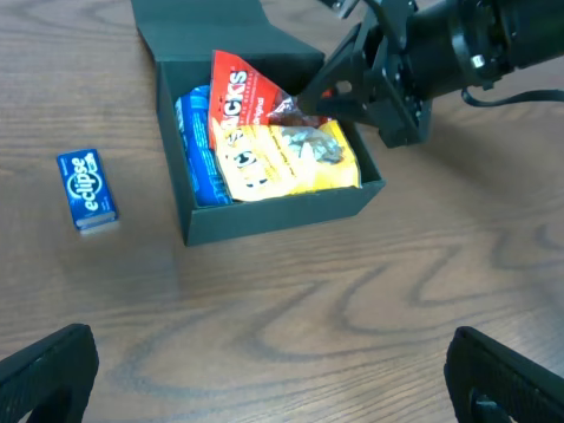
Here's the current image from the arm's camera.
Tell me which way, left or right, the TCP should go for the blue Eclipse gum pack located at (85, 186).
Left
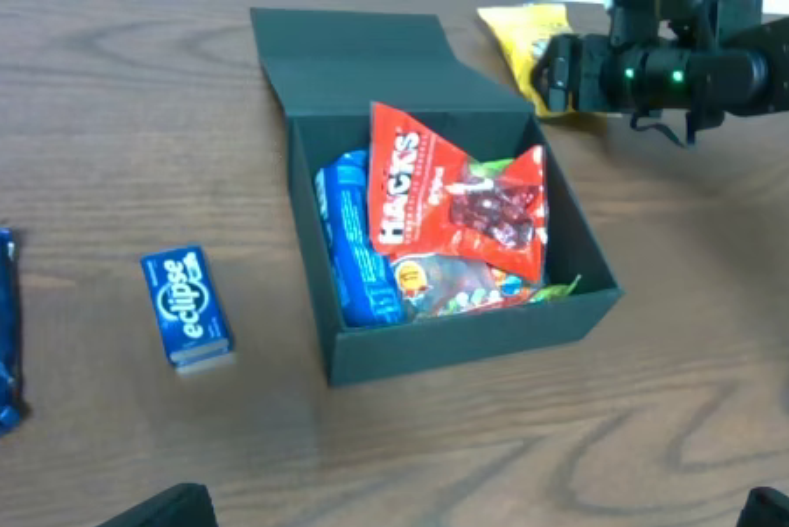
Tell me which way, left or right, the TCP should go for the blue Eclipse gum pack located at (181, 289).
Left
